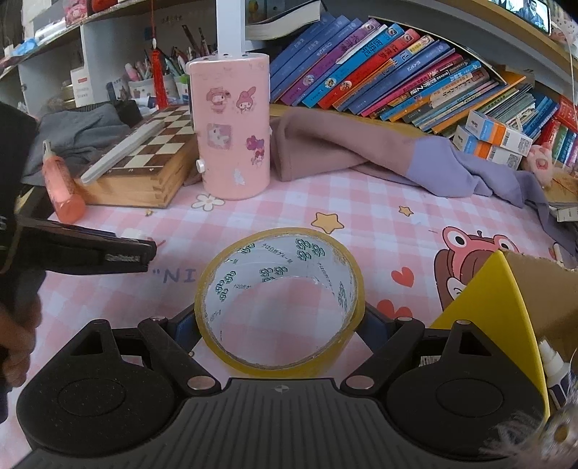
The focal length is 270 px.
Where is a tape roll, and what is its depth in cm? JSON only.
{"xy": [270, 254], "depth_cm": 13.5}
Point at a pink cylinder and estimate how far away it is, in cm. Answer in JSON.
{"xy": [229, 90], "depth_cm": 21.6}
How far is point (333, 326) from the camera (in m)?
0.196
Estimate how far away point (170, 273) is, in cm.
22.6
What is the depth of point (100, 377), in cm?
5.0
